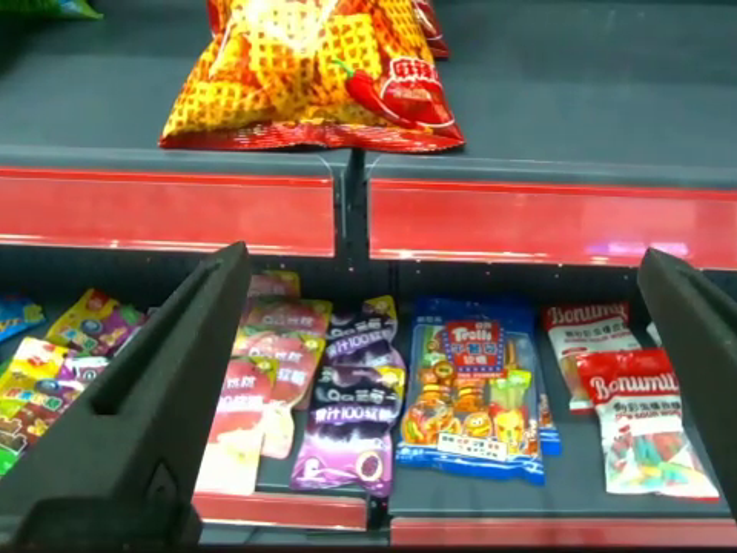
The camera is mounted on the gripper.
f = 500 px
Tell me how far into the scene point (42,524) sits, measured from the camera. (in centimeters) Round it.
6

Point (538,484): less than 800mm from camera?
yep

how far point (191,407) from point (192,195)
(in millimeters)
176

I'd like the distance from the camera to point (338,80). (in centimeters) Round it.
23

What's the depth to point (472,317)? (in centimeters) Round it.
65

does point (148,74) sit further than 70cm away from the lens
nope

